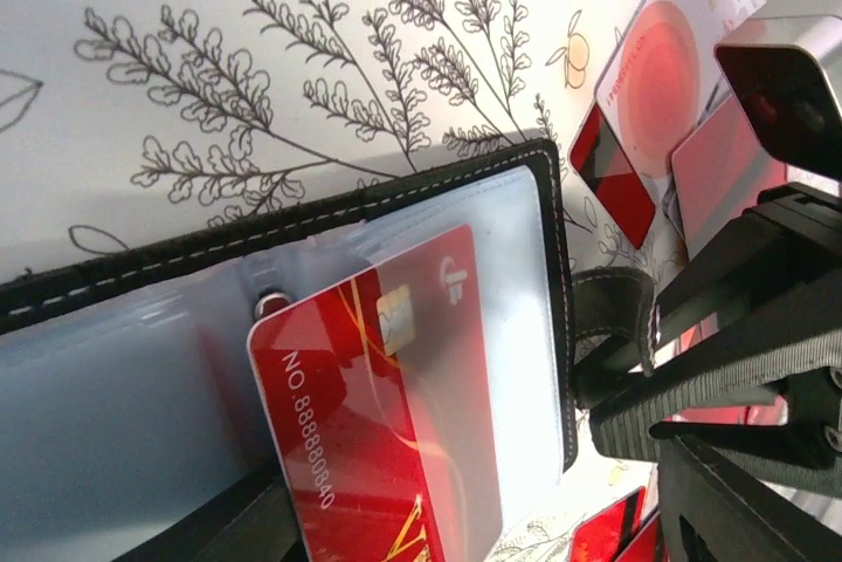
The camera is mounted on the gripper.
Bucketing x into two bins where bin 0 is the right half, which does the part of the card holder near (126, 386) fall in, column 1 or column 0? column 1
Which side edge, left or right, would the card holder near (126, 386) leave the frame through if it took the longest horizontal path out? right
